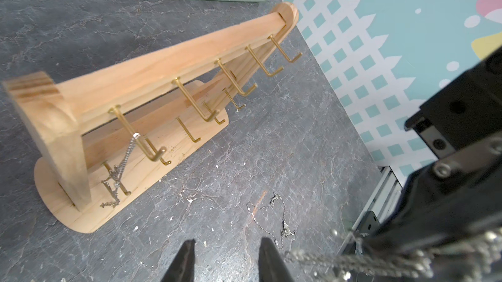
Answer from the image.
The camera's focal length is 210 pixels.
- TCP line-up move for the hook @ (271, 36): 4 cm to the right and 8 cm up
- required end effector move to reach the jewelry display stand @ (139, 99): 5 cm to the left, 5 cm up and 5 cm forward
